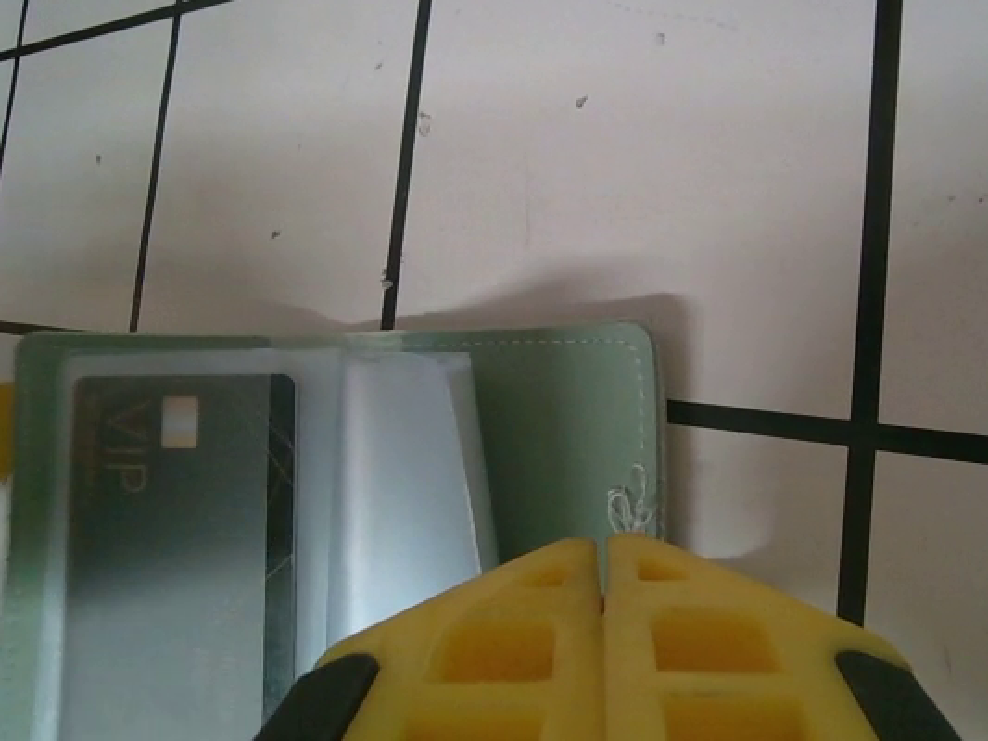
> In its own camera frame, must the tool tip rise or drop to point straight at the black credit card at (180, 619)?
down
> How far to the side of the end effector does the black credit card at (180, 619) lie in cm? No need to be exact.
left: 9
> How far away along the pointing direction is the black credit card at (180, 619) from the gripper fingertips in cm? No need to be exact.
4
